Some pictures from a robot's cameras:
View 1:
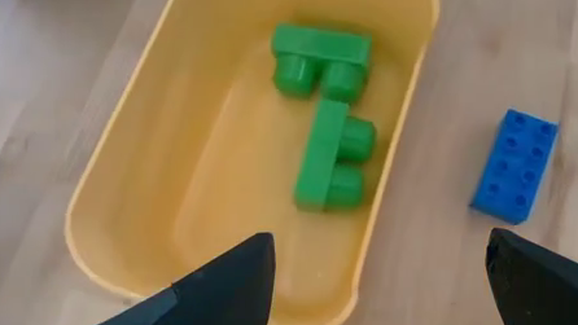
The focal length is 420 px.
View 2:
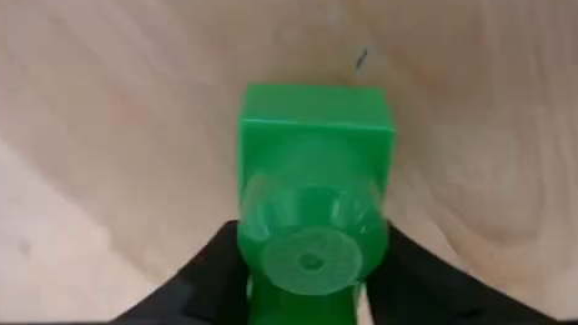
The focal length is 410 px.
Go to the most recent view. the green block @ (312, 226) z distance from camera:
2.7 inches
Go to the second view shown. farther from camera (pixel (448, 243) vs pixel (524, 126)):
pixel (448, 243)
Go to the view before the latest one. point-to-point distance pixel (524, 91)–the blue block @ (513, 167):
2.6 inches
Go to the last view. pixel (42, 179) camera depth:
5.5 inches
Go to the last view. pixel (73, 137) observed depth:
5.1 inches
